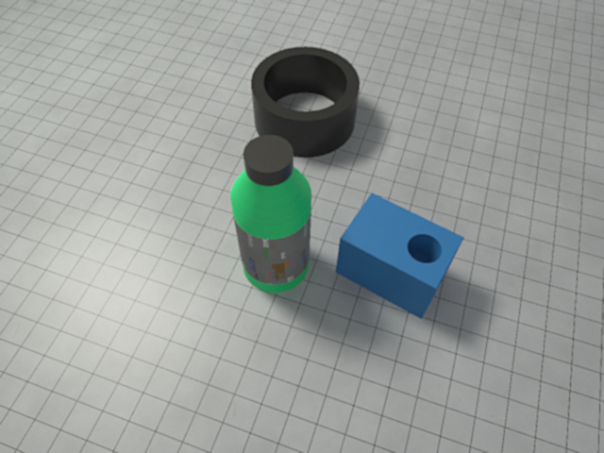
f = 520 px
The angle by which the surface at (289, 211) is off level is 62 degrees.
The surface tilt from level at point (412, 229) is 1 degree.
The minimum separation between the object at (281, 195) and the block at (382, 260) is 0.9 in.
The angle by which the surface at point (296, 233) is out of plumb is 0 degrees.
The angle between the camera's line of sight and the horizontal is 57 degrees.
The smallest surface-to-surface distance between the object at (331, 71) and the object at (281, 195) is 3.4 in.
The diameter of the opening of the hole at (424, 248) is 1.0 in.
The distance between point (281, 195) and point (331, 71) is 8.8 in.
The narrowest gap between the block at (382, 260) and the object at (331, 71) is 3.5 in.
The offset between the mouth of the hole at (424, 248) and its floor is 1.1 in.
